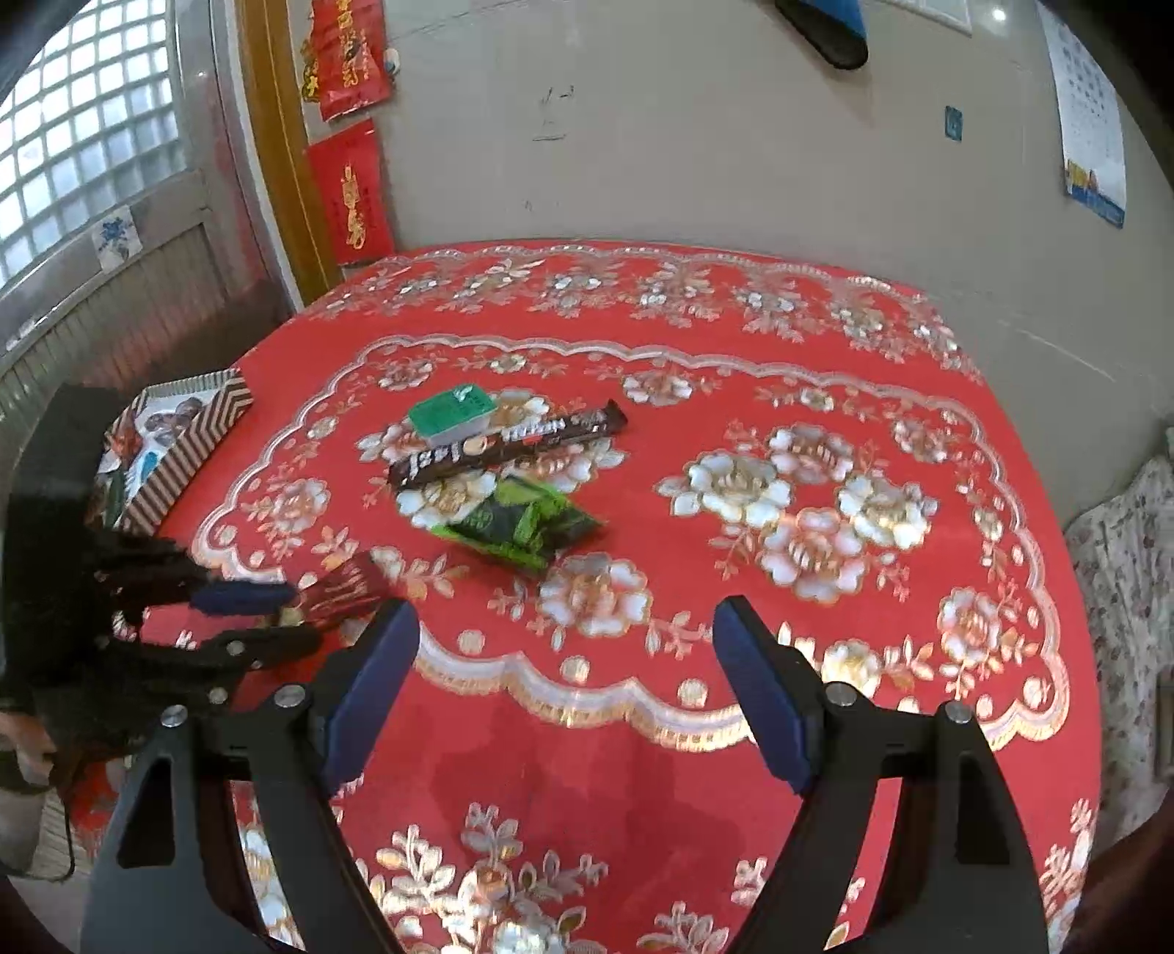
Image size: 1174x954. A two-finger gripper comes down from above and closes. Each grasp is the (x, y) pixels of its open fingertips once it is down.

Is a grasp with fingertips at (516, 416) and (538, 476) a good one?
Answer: Yes

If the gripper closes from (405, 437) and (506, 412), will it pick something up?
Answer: Yes

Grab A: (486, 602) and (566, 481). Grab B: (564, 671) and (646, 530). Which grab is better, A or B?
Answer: A

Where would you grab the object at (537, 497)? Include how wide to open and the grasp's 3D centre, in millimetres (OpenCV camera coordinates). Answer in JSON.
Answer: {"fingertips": [[473, 581], [555, 489]], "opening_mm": 66, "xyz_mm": [-23, 25, 219]}

